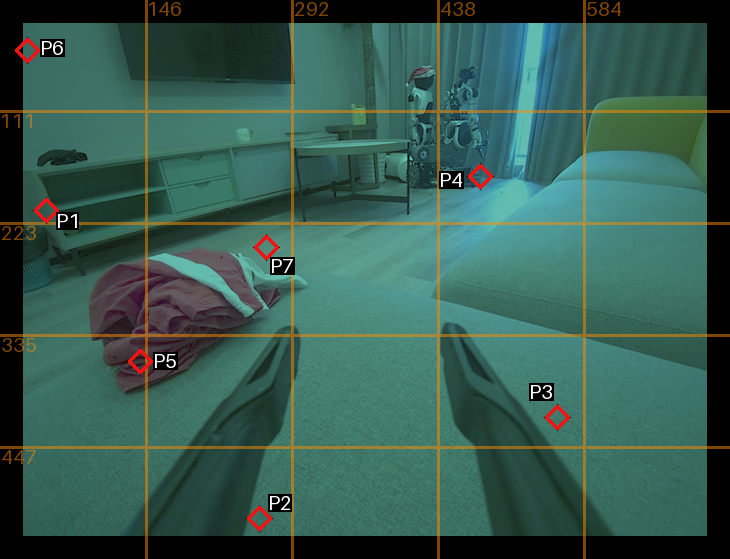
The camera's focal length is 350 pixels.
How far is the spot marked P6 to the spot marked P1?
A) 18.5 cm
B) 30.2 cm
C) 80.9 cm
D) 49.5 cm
C
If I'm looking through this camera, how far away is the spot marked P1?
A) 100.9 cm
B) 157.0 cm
B
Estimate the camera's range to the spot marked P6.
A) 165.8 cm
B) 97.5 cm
A
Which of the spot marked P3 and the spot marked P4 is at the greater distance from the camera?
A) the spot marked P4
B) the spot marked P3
A
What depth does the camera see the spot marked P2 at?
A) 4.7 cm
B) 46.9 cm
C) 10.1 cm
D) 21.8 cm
D
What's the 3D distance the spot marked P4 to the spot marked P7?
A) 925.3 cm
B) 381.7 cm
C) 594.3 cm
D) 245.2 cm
D
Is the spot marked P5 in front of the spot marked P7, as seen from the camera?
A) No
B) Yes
B
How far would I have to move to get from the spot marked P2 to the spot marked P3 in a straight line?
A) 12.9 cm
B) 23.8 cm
B
